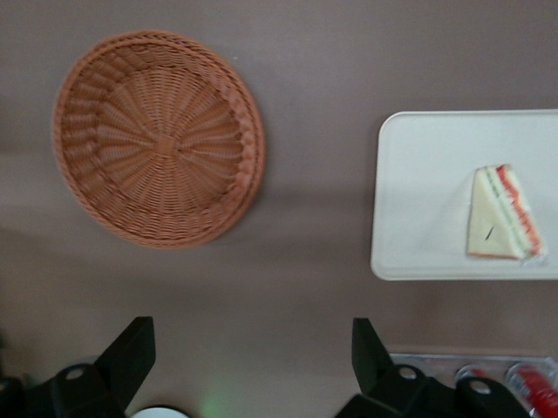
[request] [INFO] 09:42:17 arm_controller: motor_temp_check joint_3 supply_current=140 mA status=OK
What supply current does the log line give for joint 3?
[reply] 140 mA
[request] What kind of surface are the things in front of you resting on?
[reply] A plain grey surface
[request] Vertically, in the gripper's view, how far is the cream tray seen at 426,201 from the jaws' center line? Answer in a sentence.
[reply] Go 1.0 centimetres up.
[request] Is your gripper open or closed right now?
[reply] Open
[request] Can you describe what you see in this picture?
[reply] A round woven basket and a white tray holding a wedge of sandwich sit on a plain grey surface, with black gripper fingers and some red items visible along the bottom edge.
